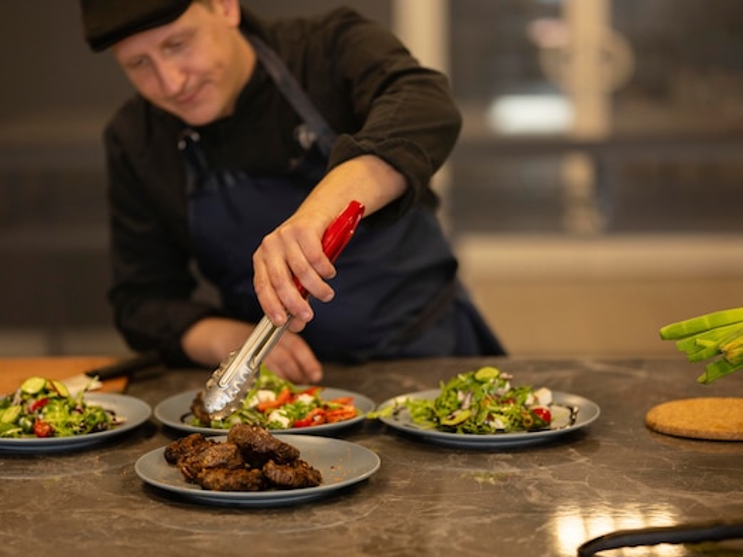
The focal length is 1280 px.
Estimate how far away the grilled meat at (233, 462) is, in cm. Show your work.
Edges: (164, 458), (300, 452)
Actual size across the view ≈ 15.9 cm
Apparent size = √((300 - 164)² + (458 - 452)²) = 136 px
Depth = focal length × actual size / apparent size = 1280 × 15.9 / 136 = 149.6 cm
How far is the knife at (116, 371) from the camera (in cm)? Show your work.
Edges: (67, 389), (157, 355)
Actual size across the view ≈ 17.1 cm
Apparent size = √((157 - 67)² + (389 - 355)²) = 96 px
Depth = focal length × actual size / apparent size = 1280 × 17.1 / 96 = 228.0 cm
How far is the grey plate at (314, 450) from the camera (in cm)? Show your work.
Edges: (139, 478), (377, 453)
Actual size across the view ≈ 29.0 cm
Apparent size = √((377 - 139)² + (478 - 453)²) = 239 px
Depth = focal length × actual size / apparent size = 1280 × 29.0 / 239 = 155.3 cm
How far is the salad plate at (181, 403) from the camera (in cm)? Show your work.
Edges: (153, 413), (373, 410)
Actual size across the view ≈ 32.8 cm
Apparent size = √((373 - 153)² + (413 - 410)²) = 220 px
Depth = focal length × actual size / apparent size = 1280 × 32.8 / 220 = 190.8 cm
